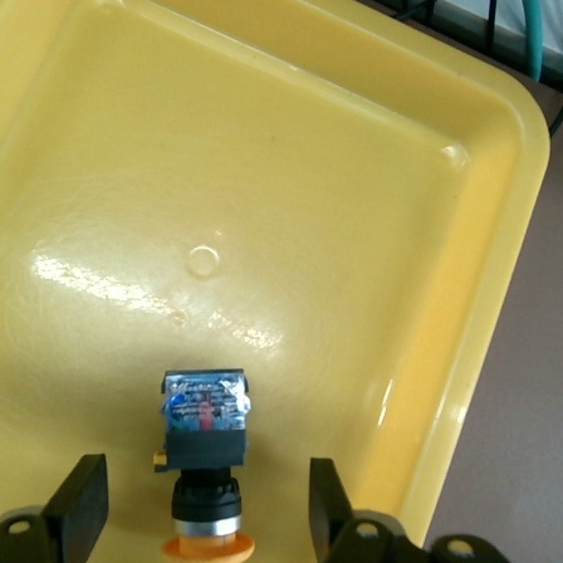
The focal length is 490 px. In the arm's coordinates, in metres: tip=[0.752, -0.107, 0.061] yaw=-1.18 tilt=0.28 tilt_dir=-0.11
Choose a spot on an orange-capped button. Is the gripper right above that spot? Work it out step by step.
Orange-capped button: pixel (202, 468)
Where the gripper would land: (204, 461)
Offset right in the image ≈ 0.000 m
Offset up in the image ≈ -0.002 m
Image right, in the arm's axes = (cos(yaw), sin(yaw)) = (cos(-1.18), sin(-1.18)) = (0.381, -0.925)
Image up, in the arm's axes = (-sin(yaw), cos(yaw)) = (0.925, 0.381)
Move = offset right · image right + offset up · image up = 0.000 · (0.381, -0.925) + (-0.002) · (0.925, 0.381) = (-0.002, -0.001) m
New position = tip + move = (0.752, -0.107) + (-0.002, -0.001) = (0.750, -0.108) m
Distance to move = √((-0.002)² + (-0.001)²) = 0.002 m
Lined up (within 0.02 m)? 0.002 < 0.02, so yes
